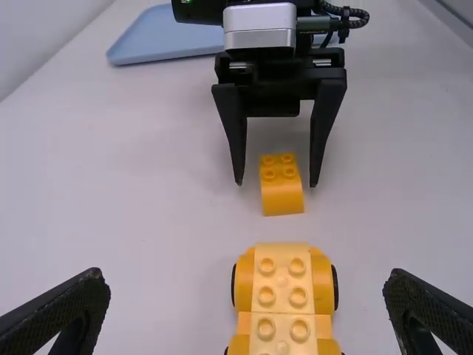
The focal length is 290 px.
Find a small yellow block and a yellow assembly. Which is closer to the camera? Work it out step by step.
Small yellow block: pixel (279, 177), depth ≈ 22.5 cm
Yellow assembly: pixel (284, 286), depth ≈ 15.0 cm
Compare the depths: 15.0 < 22.5
Closer: yellow assembly
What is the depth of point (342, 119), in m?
0.301
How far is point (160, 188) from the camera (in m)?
0.265
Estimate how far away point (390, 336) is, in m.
0.163
